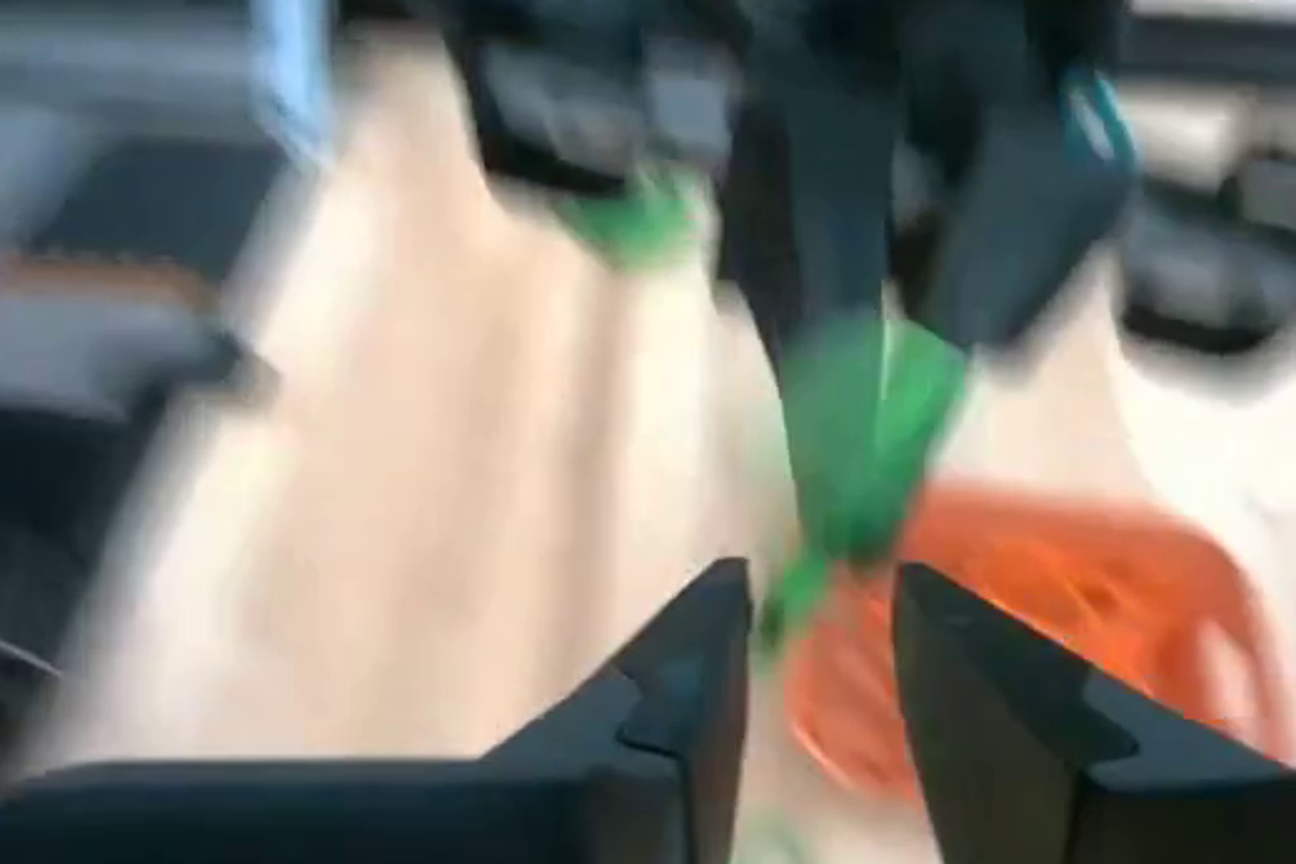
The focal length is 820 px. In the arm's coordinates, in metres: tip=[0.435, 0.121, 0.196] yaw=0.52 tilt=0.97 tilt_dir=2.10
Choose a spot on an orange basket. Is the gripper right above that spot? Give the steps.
Orange basket: pixel (1107, 575)
Where the gripper would land: (781, 851)
Error right in the image ≈ 0.121 m
Error up in the image ≈ 0.089 m
Image right, in the arm's axes = (cos(yaw), sin(yaw)) = (cos(0.52), sin(0.52)) = (0.868, 0.497)
Image up, in the arm's axes = (-sin(yaw), cos(yaw)) = (-0.497, 0.868)
Move = error right × image right + error up × image up = 0.121 × (0.868, 0.497) + 0.089 × (-0.497, 0.868) = (0.061, 0.137) m
Target = tip + move = (0.435, 0.121) + (0.061, 0.137) = (0.496, 0.258) m
Length of the move = √(0.061² + 0.137²) = 0.150 m
Lined up (within 0.02 m)? 0.150 ≥ 0.02, so no
